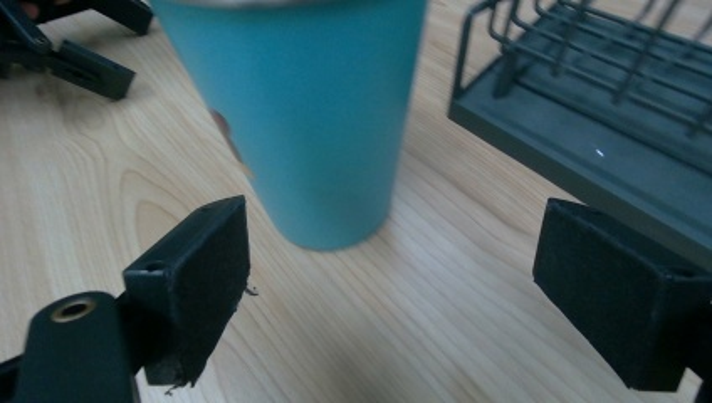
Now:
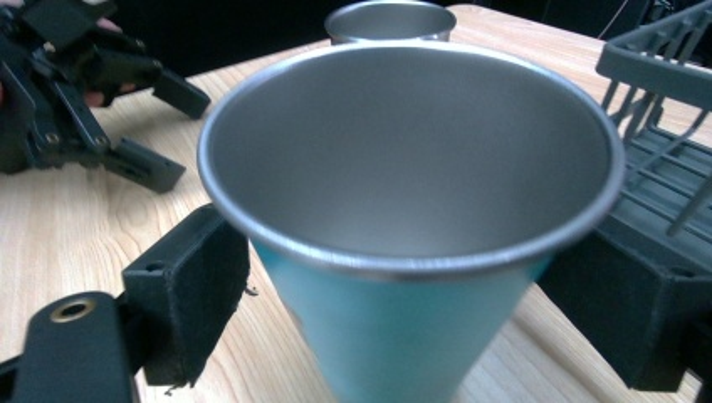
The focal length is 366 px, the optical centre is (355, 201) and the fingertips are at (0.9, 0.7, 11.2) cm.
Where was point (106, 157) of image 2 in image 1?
[50, 58]
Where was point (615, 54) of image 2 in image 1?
out of view
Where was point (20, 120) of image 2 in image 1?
out of view
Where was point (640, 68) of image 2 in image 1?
out of view
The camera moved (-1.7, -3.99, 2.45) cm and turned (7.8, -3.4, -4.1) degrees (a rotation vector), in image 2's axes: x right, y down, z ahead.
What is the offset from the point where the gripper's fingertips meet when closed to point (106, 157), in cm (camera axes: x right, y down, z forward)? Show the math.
Same point in image 1: (50, 58)
Lens distortion: small
With the camera's turn undone = (50, 58) rotated by (-7.8, 3.4, 4.1) degrees = (105, 99)
Parallax in y = 99 - 157 = -58 px
Pixels from centre = 99 - 201 = -102 px
Depth = (focal length · move down - pixels from centre · move ahead) / parallax = (366 · (-3.99) - (-102) · 2.45) / (-58) = (-1460.34 - (-249.9)) / (-58) = -1210.44 / (-58) = 20.9 cm
Right of the camera = (x - centre x) · depth / focal length = (106 - 355) · 20.9 / 366 = -14.2 cm
Down from the camera = (y - centre y) · depth / focal length = (157 - 201) · 20.9 / 366 = -2.5 cm
Offset = (right, down, depth) - fingertips = (-14.2, -2.5, 20.9) - (0.9, 0.7, 11.2) = (-15.1, -3.2, 9.7) cm
Between the fingers? no
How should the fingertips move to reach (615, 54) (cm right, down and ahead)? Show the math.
Same point in image 1: out of view, so can't triangulate
Estimated depth ≈ 11.9 cm
Right of the camera = (x - centre x) · depth / focal length = (615 - 355) · 11.9 / 366 = 8.5 cm
Down from the camera = (y - centre y) · depth / focal length = (54 - 201) · 11.9 / 366 = -4.8 cm
Offset = (right, down, depth) - fingertips = (8.5, -4.8, 11.9) - (0.9, 0.7, 11.2) = (7.6, -5.5, 0.7) cm
Between the fingers? no
